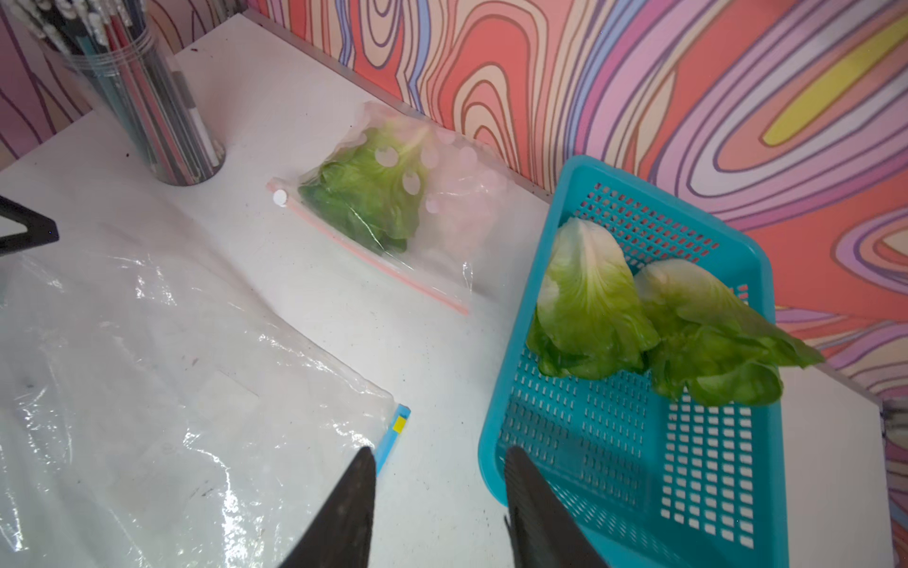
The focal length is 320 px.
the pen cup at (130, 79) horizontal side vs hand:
left
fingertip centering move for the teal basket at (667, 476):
right: 10 inches, down: 10 inches
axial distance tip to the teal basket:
6 inches
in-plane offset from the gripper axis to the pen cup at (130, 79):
left: 11 inches, up: 4 inches
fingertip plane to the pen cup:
10 inches
